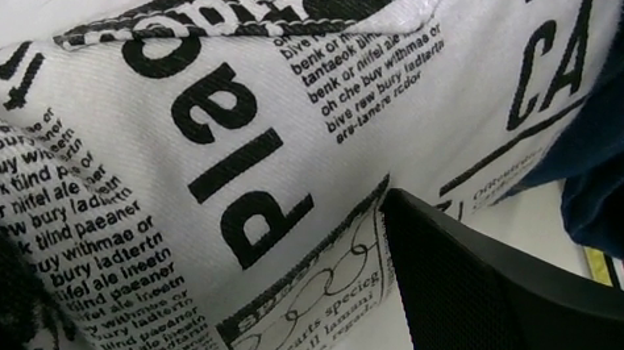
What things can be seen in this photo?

White fabric with black print, dark blue fabric, a black pointed gripper part, a pale surface

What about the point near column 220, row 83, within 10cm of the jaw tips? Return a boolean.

True

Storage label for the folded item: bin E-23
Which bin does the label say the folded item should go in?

It should go in bin E-23.

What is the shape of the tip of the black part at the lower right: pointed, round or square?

Pointed

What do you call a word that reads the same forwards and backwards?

A palindrome

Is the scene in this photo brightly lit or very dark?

Brightly lit

